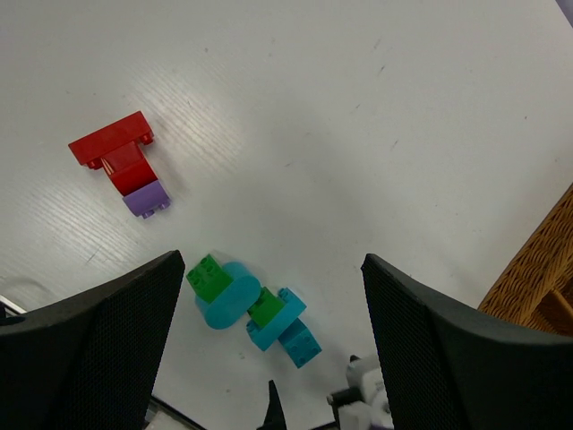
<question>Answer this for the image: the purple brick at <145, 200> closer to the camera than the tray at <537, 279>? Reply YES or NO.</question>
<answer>YES</answer>
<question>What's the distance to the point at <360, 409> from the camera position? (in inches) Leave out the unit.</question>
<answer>7.4</answer>
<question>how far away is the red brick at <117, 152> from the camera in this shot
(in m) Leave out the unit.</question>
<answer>0.287</answer>
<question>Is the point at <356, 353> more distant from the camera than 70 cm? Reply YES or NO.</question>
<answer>NO</answer>
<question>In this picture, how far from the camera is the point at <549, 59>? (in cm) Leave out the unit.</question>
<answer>46.8</answer>
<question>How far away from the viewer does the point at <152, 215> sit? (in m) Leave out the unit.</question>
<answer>0.346</answer>
